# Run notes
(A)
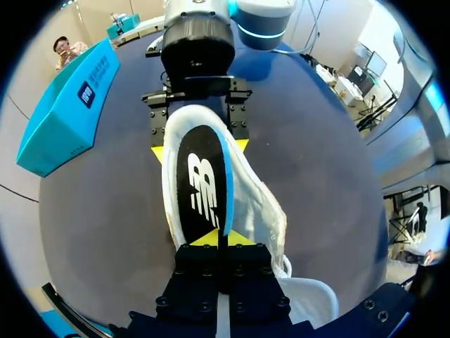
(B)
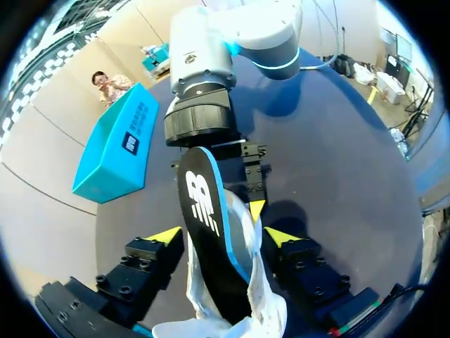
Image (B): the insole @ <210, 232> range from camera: 4.8in
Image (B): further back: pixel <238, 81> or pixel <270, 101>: Pixel <238, 81>
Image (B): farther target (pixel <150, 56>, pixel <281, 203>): Pixel <150, 56>
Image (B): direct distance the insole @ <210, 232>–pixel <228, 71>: 7.3in
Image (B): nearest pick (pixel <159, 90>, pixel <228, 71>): Pixel <228, 71>
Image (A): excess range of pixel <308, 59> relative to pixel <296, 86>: 42.4in
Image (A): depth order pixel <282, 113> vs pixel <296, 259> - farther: Pixel <282, 113>
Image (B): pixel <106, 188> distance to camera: 12.7in
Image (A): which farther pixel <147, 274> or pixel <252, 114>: Pixel <252, 114>
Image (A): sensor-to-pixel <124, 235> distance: 7.0in
